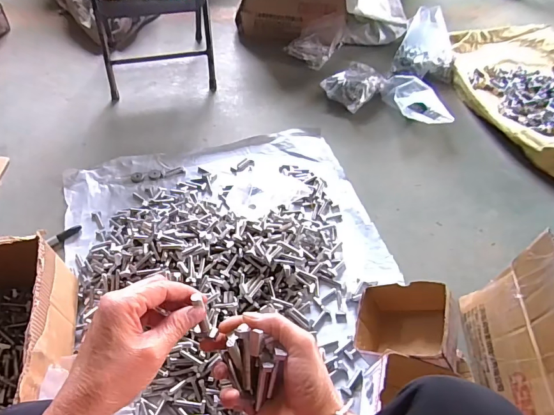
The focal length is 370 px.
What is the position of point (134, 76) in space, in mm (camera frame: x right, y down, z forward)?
(-470, -422, 1223)

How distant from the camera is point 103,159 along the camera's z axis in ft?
3.157

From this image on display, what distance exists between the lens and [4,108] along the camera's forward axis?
3.565 ft

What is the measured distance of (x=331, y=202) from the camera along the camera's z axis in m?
0.945

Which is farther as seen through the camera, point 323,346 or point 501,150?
point 501,150

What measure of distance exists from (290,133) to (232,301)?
55.7 centimetres

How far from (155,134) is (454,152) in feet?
2.821

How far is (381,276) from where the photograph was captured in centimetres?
81.9

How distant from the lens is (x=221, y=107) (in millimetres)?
1174

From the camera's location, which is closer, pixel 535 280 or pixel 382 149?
pixel 535 280

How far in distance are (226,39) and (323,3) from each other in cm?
35.5

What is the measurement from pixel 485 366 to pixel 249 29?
1247 mm

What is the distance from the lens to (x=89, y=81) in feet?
3.927

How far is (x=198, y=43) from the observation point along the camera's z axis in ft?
4.534

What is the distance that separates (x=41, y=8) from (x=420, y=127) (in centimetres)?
148.8

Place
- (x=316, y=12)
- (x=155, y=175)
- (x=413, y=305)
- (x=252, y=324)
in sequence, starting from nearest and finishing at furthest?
(x=252, y=324) < (x=413, y=305) < (x=155, y=175) < (x=316, y=12)

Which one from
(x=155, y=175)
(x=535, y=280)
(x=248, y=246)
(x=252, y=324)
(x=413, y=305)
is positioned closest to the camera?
(x=252, y=324)

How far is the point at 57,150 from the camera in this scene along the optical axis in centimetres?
97.3

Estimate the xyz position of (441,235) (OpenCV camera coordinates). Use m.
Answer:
(0.382, 0.073, 0.924)

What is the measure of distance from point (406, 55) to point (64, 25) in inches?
48.19

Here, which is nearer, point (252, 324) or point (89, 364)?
point (89, 364)

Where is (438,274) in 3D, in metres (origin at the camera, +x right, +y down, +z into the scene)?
(0.352, 0.152, 0.856)

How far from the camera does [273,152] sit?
104.8 cm
